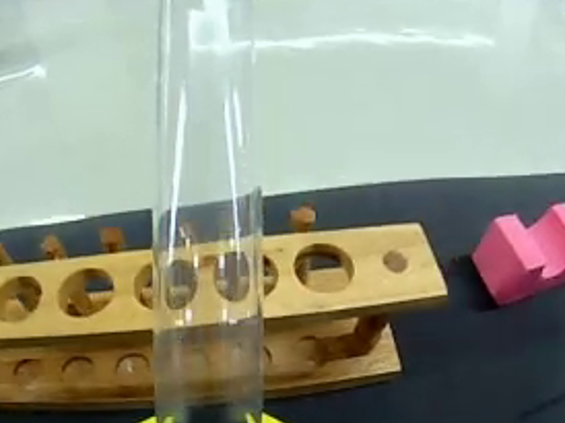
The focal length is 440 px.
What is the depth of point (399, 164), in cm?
154.8
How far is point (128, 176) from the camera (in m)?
1.57
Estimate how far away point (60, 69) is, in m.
2.18
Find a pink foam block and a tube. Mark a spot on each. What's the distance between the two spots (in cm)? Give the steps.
Pink foam block: at (522, 261), depth ≈ 20.8 cm
Tube: at (211, 199), depth ≈ 9.5 cm
Offset across the image ≈ 17.4 cm
Depth offset = 20.8 - 9.5 = 11.3 cm
Total distance = √(offset across the image² + depth offset²) = √(17.4² + 11.3²) = 20.7 cm
